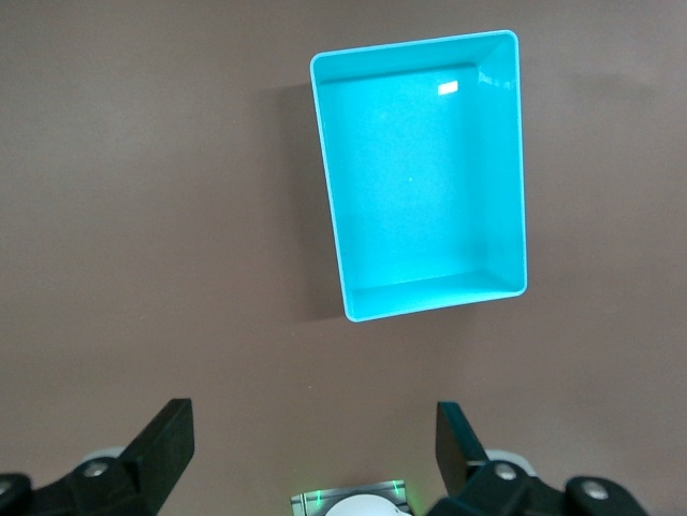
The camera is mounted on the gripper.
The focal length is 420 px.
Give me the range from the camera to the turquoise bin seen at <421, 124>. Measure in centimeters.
Looks like 58.3 centimeters.
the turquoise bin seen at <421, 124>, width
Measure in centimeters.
My estimate is 25.7 centimeters.
